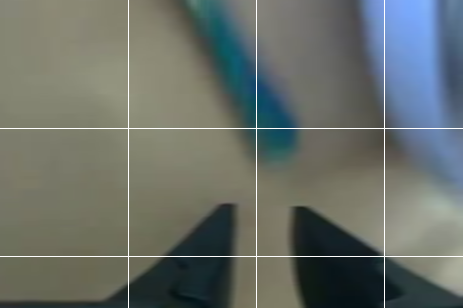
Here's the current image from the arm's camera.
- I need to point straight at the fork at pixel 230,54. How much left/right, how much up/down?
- left 1.1 cm, up 4.5 cm
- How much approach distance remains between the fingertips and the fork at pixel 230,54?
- 2.2 cm
